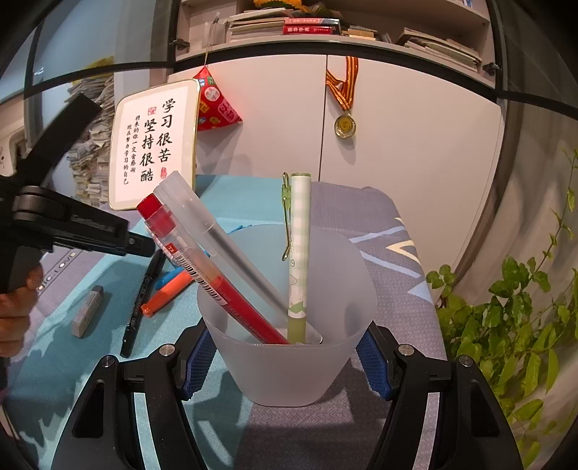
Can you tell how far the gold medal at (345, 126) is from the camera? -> Around 0.483 m
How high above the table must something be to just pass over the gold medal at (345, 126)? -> Around 0.129 m
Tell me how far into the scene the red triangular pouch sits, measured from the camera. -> Around 0.482 m
